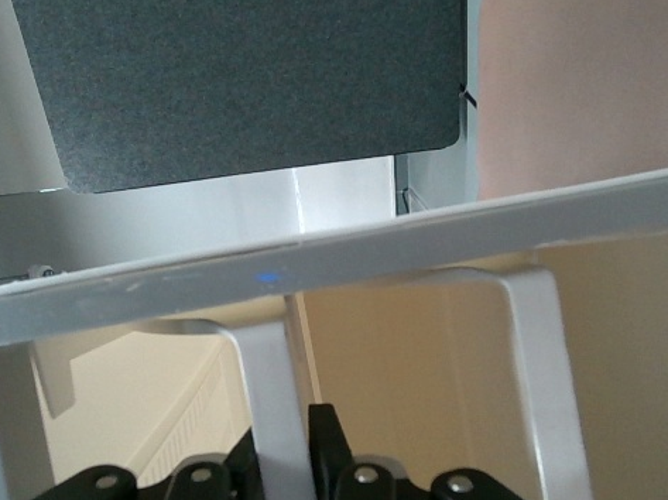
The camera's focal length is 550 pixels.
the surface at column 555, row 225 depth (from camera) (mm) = 129
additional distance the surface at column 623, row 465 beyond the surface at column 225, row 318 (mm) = 64
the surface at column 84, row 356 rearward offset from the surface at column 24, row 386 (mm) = 36
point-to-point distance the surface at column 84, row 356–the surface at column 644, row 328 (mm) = 183
